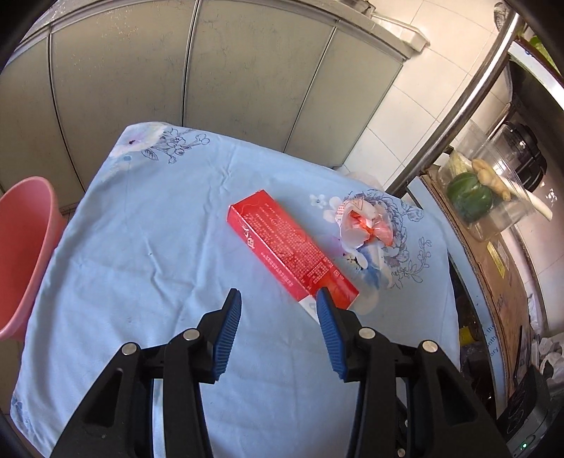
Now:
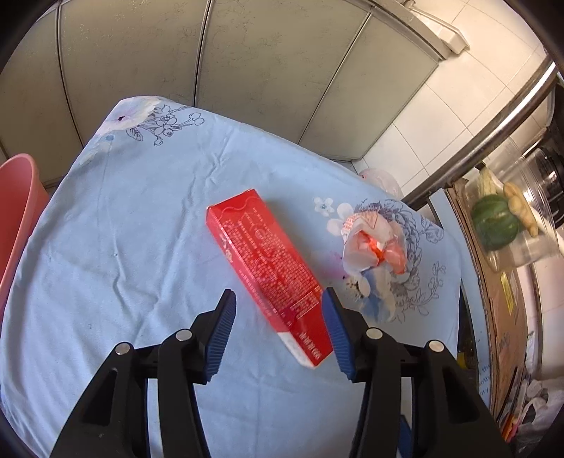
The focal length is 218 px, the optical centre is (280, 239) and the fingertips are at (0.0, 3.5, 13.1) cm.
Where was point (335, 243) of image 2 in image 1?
[332, 228]
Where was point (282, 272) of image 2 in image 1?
[296, 248]
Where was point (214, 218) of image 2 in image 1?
[236, 214]
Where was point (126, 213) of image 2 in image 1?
[154, 219]
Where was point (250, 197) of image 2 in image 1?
[261, 195]
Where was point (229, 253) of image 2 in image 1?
[251, 240]
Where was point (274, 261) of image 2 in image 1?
[288, 241]
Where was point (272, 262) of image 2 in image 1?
[287, 242]
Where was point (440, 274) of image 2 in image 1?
[427, 247]
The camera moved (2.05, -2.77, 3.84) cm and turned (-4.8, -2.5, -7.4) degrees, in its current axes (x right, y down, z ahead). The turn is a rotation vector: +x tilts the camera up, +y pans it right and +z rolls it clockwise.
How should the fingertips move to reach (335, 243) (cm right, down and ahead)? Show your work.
Same point in image 1: (332, 228)
Lens distortion: small
With the camera's turn undone = (332, 228) rotated by (4.8, 2.5, 7.4) degrees = (345, 217)
Disparity in y = 217 - 243 = -26 px
Pixels from centre = 217 - 239 = -22 px
Depth = (focal length × move down - pixels from centre × move ahead) / disparity = (218 × (-2.77) - (-22) × 3.84) / (-26) = (-603.86 - (-84.48)) / (-26) = -519.38 / (-26) = 20.0 cm
Right of the camera ≈ 5.2 cm
Down from the camera ≈ 0.4 cm
Offset = (right, down, depth) - fingertips = (5.2, 0.4, 20.0) - (0.0, 3.5, 13.1) = (5.2, -3.1, 6.9) cm
Would the fingertips close on that exact spot? no
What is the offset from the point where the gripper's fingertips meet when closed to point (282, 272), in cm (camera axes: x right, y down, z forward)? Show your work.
Same point in image 1: (296, 248)
Lens distortion: small
With the camera's turn undone = (296, 248) rotated by (4.8, 2.5, 7.4) degrees = (305, 232)
Disparity in y = 232 - 272 = -40 px
Pixels from centre = 232 - 239 = -7 px
Depth = (focal length × move down - pixels from centre × move ahead) / disparity = (218 × (-2.77) - (-7) × 3.84) / (-40) = (-603.86 - (-26.88)) / (-40) = -576.98 / (-40) = 14.4 cm
Right of the camera = (x - centre x) × depth / focal length = (282 - 280) × 14.4 / 218 = 0.1 cm
Down from the camera = (y - centre y) × depth / focal length = (272 - 239) × 14.4 / 218 = 2.2 cm
Offset = (right, down, depth) - fingertips = (0.1, 2.2, 14.4) - (0.0, 3.5, 13.1) = (0.1, -1.3, 1.3) cm
Would the fingertips close on that exact spot? no
